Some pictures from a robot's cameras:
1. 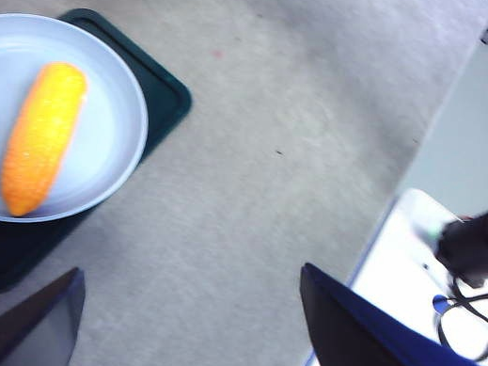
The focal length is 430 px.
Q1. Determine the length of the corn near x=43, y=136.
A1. 0.14 meters

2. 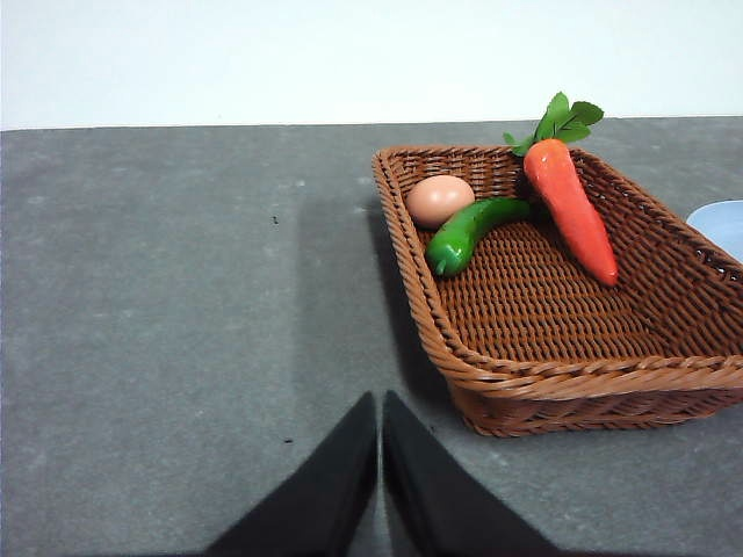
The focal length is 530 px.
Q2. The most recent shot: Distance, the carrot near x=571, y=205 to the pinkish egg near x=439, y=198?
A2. 0.10 meters

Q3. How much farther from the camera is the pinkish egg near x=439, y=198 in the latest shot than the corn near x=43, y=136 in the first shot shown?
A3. 0.07 meters

